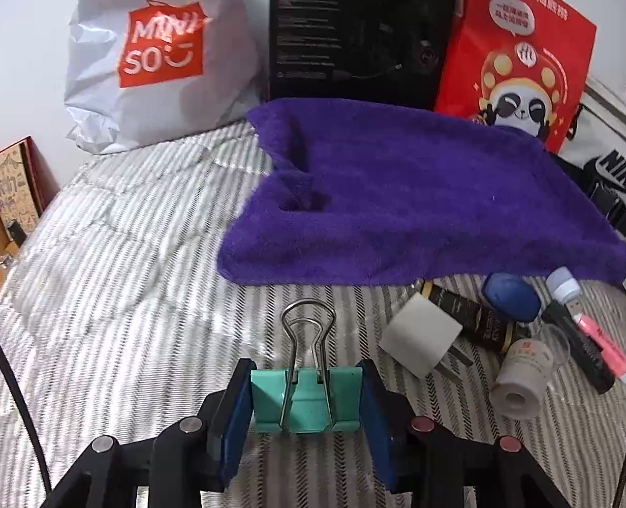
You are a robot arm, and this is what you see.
[INFO] nearer the camera, point (255, 236) or point (142, 86): Point (255, 236).
[INFO] point (251, 351) depth: 13.7cm.
[INFO] point (205, 415) depth (from camera): 7.5cm.
[INFO] closer one (point (252, 500), point (93, 227)): Point (252, 500).
[INFO] point (365, 204) z distance from camera: 21.4cm.
[INFO] point (205, 415) to point (252, 500) dist: 5.1cm.
